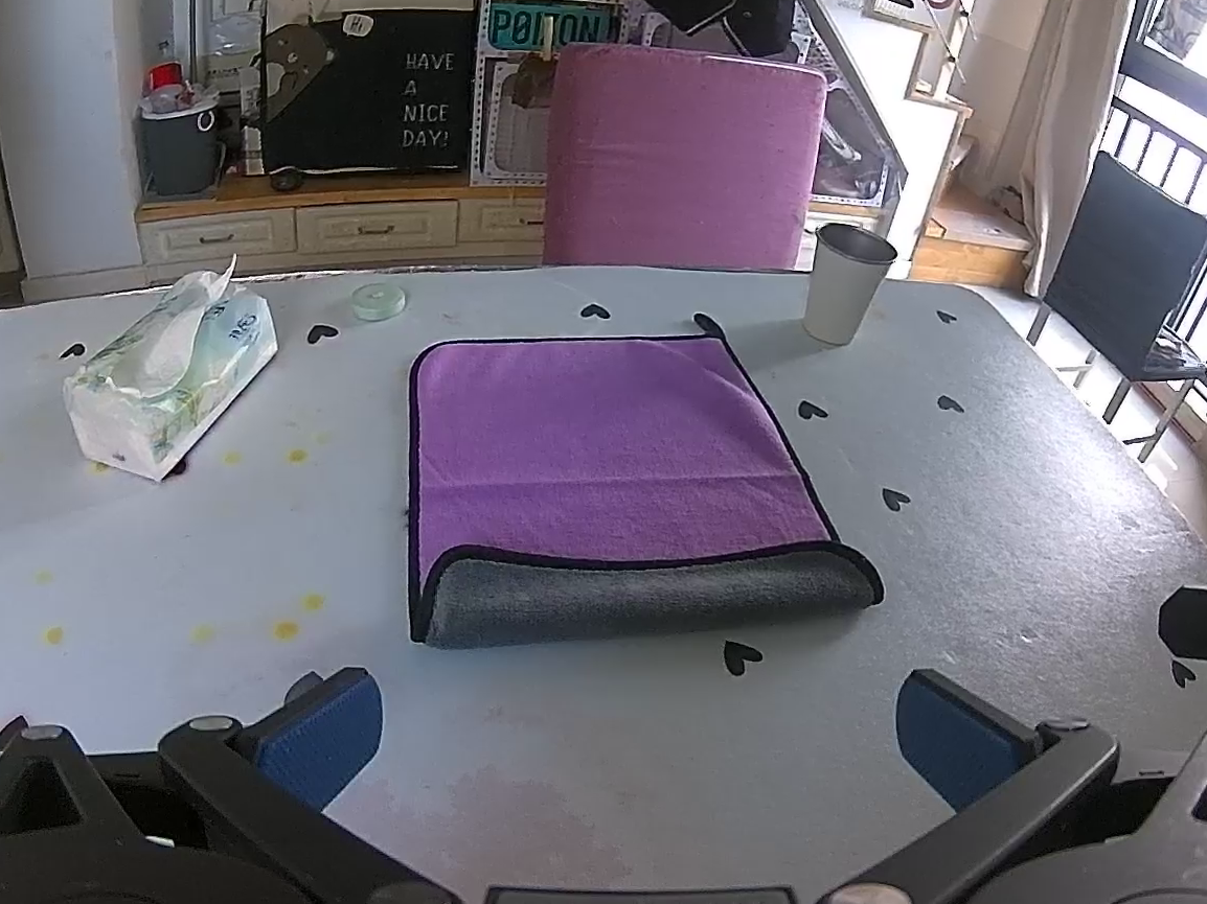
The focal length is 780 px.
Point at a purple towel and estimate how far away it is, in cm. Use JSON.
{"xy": [591, 488], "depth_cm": 55.4}
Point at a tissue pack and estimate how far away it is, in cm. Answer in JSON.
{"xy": [156, 389], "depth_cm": 47.4}
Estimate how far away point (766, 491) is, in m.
0.582
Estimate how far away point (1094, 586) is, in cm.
56.3
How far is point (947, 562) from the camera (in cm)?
55.9
